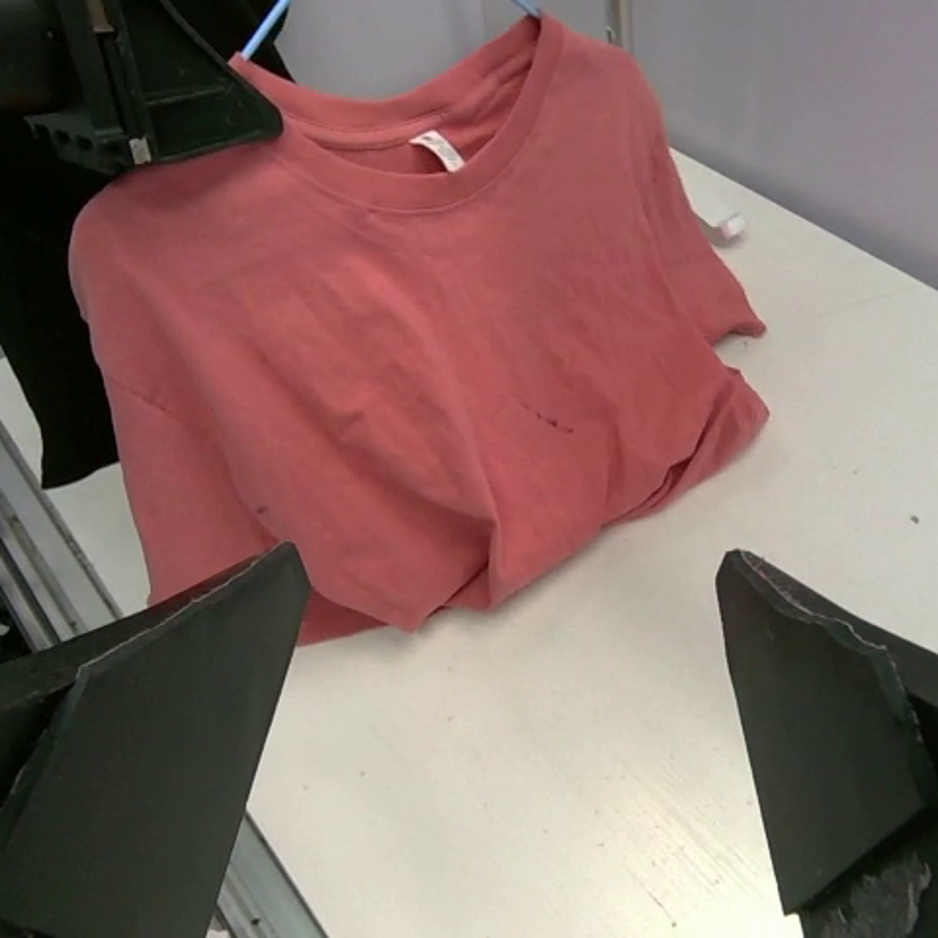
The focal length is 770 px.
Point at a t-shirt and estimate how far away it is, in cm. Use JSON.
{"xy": [421, 362], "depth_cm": 44.5}
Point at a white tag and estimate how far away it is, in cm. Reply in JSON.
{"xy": [430, 137], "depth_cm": 44.3}
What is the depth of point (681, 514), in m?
0.586
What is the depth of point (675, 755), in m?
0.491
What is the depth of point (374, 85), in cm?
87.9
